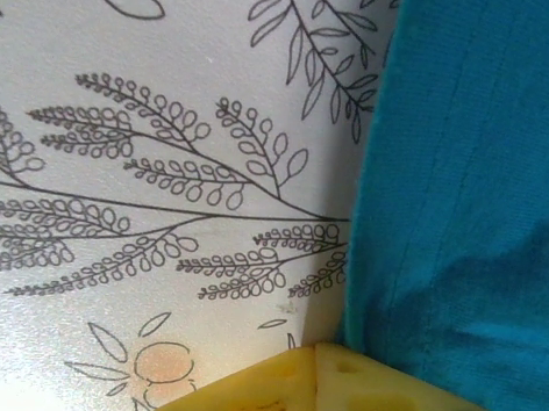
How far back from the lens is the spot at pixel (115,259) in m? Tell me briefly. Around 0.075 m.
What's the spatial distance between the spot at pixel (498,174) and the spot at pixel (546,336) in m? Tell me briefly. Looks like 0.039 m.
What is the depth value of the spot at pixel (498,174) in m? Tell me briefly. 0.076 m or so.
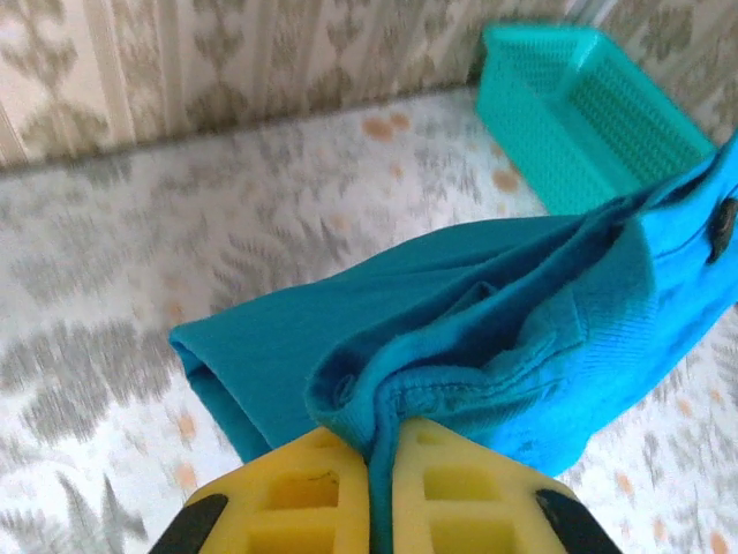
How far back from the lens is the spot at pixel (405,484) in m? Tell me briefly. Around 0.065 m.
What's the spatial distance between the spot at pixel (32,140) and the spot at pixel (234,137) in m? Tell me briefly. Looks like 0.180 m.
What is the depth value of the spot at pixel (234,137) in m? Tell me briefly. 0.488 m or so.
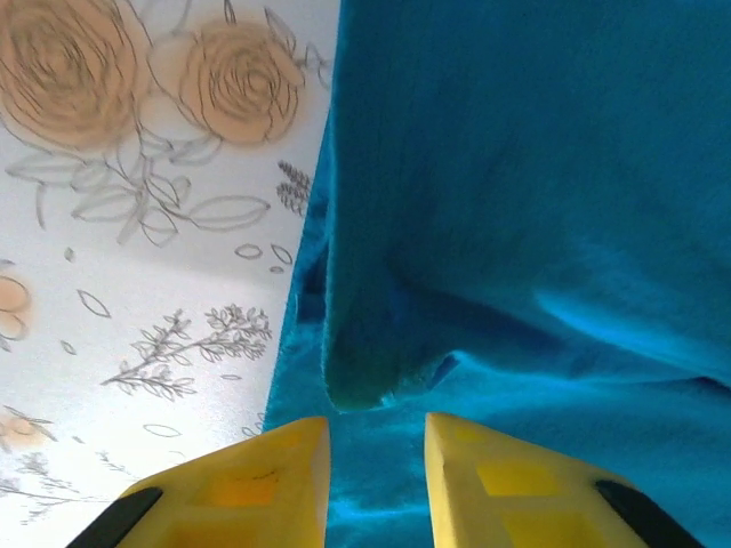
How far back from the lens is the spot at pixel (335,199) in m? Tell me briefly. Around 0.104 m.
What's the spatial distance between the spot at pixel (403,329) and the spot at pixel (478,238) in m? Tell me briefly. Looks like 0.029 m.
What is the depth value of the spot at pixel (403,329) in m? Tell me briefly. 0.114 m or so.
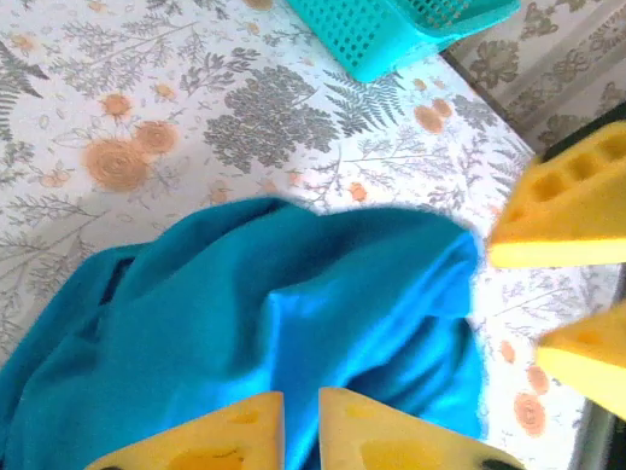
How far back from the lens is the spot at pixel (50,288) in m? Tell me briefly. Around 0.276 m.
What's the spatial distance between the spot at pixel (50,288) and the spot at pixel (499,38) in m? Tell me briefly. Looks like 0.631 m.
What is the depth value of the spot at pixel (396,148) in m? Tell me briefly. 0.503 m or so.
